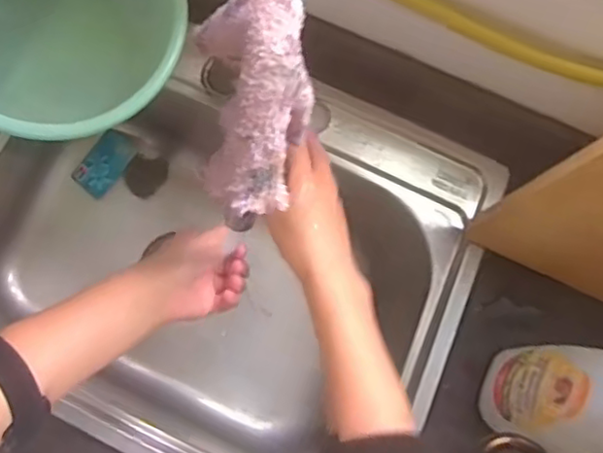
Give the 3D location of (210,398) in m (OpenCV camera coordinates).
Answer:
(-0.121, 0.214, 0.828)

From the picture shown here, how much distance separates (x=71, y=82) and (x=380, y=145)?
1.165 ft

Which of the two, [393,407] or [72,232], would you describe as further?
[72,232]

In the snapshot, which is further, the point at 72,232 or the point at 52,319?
the point at 72,232

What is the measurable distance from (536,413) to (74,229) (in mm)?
533

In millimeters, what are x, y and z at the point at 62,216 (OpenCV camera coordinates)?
(-310, -11, 784)

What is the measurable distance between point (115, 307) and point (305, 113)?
190 millimetres

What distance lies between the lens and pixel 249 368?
83.5 centimetres

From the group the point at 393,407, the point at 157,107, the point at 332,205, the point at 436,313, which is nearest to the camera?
the point at 393,407

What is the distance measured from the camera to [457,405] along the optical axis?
2.312 feet

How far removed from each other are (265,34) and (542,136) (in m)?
0.446

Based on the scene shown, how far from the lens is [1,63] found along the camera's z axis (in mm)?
623

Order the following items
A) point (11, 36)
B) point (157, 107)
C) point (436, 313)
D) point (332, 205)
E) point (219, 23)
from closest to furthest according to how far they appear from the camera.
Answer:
point (219, 23)
point (332, 205)
point (11, 36)
point (436, 313)
point (157, 107)

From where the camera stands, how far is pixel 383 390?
45.1 centimetres

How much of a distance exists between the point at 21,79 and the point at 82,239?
0.237 m

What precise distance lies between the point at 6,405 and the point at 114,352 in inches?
3.73

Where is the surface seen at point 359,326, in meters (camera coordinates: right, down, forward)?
(0.036, 0.068, 0.482)

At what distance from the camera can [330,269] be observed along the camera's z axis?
508 millimetres

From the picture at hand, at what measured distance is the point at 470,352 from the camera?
0.725 metres

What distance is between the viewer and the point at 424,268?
728 mm

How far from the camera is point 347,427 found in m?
0.437

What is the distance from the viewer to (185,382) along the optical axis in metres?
0.823

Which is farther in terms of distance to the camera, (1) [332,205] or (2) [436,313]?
(2) [436,313]
